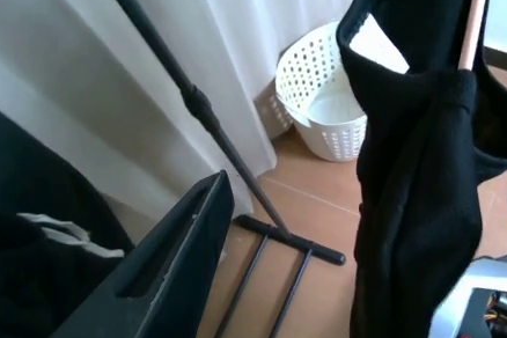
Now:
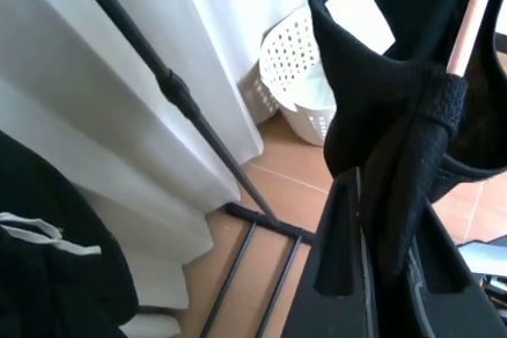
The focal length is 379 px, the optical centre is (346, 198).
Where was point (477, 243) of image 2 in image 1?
[487, 259]
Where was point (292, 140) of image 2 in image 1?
[304, 155]
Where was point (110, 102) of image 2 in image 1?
[135, 116]
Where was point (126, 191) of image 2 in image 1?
[146, 201]
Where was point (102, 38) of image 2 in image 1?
[131, 56]
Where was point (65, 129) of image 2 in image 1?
[93, 140]
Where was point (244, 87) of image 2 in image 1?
[260, 103]
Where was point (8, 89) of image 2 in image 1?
[45, 103]
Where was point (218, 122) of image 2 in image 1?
[234, 136]
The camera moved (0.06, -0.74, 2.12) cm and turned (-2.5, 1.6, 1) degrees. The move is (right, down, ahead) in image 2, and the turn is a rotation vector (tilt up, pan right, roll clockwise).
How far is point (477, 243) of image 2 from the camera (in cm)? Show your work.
Match in image 1: (487, 259)
Lens distortion: small
With the camera's turn undone = (487, 259) rotated by (2.5, -1.6, -1) degrees = (475, 239)
Parallax in y = 239 − 243 = -4 px, too small to triangulate
Depth by eye ≈ 102.9 cm
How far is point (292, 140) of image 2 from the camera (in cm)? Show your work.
Match in image 1: (304, 155)
Lens distortion: small
With the camera's turn undone = (304, 155) rotated by (2.5, -1.6, -1) degrees = (292, 139)
Parallax in y = 139 − 140 = -1 px, too small to triangulate
Depth by eye ≈ 141.8 cm
